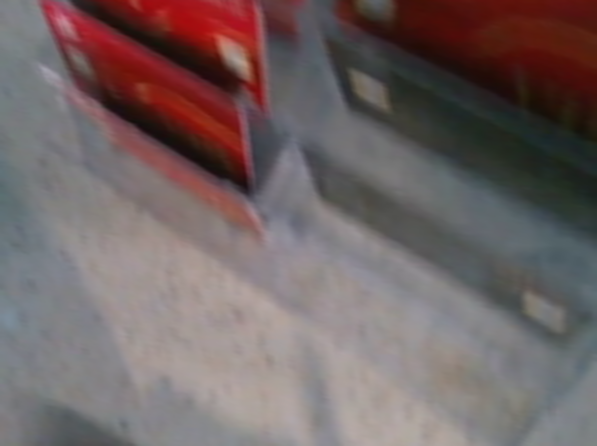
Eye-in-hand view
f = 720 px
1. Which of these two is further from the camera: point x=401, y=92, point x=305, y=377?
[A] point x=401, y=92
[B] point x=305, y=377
[B]
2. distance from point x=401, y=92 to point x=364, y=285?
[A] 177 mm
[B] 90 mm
[B]
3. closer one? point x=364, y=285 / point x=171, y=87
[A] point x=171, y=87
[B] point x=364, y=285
[A]
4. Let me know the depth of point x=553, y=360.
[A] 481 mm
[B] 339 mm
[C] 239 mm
[C]
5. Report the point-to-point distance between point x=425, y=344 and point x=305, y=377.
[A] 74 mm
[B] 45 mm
[B]
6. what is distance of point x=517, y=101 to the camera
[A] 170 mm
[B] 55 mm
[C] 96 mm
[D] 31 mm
[A]
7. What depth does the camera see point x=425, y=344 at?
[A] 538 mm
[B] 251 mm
[B]
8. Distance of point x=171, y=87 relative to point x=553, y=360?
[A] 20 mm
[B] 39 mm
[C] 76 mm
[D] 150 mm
[D]
